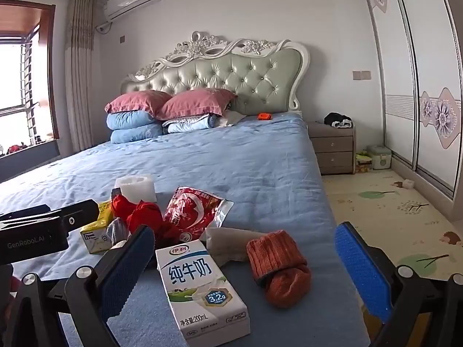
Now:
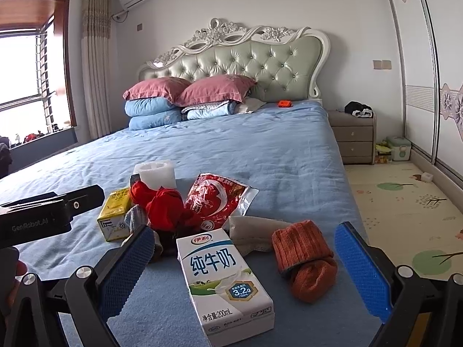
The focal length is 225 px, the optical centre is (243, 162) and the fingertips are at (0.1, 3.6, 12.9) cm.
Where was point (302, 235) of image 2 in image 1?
[276, 244]
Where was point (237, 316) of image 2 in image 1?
[212, 321]
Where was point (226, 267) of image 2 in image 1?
[202, 276]
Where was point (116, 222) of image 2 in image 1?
[98, 234]
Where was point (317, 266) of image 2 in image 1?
[291, 273]
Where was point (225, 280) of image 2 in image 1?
[201, 288]
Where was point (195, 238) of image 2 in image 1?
[173, 249]
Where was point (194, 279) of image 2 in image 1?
[172, 287]
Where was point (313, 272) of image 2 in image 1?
[287, 279]
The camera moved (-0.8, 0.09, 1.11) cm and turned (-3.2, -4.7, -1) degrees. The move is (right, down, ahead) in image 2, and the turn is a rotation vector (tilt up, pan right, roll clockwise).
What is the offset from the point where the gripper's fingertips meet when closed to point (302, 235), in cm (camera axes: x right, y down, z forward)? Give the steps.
In image 1: (276, 244)
Lens distortion: small
With the camera's turn undone = (276, 244) rotated by (3.2, 4.7, 1) degrees = (293, 232)
Parallax in x = 293 - 302 = -9 px, too small to triangulate
Depth by eye ≈ 19.6 cm
Right of the camera ≈ 5.5 cm
Down from the camera ≈ 6.7 cm
Offset = (right, down, depth) - fingertips = (5.5, 6.7, 19.6) - (0.1, 3.6, 12.9) = (5.4, 3.1, 6.7) cm
Would closing now pinch that exact spot? no
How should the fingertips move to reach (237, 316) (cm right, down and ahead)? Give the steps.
In image 1: (212, 321)
Lens distortion: too large to triangulate
Depth by eye ≈ 12.0 cm
Right of the camera ≈ -0.4 cm
Down from the camera ≈ 9.9 cm
Offset = (right, down, depth) - fingertips = (-0.4, 9.9, 12.0) - (0.1, 3.6, 12.9) = (-0.5, 6.3, -0.9) cm
Would closing now pinch that exact spot? no
